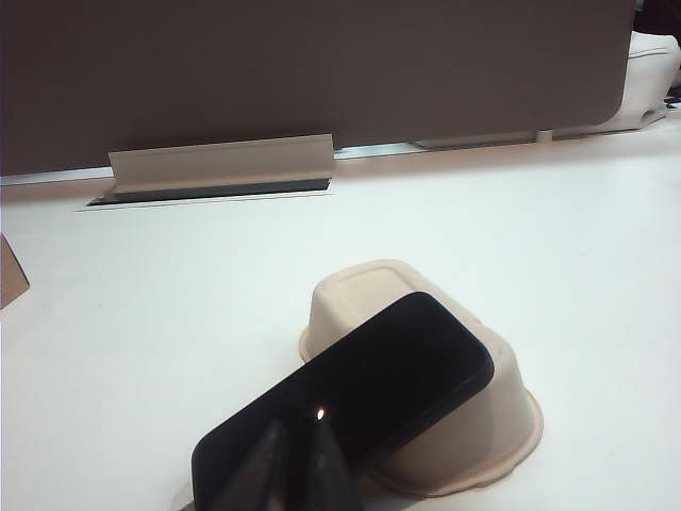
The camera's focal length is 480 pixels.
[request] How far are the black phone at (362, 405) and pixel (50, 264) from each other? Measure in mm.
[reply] 484 millimetres
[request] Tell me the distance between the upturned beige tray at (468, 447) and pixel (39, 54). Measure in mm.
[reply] 845 millimetres
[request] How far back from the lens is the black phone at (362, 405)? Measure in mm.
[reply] 239 millimetres
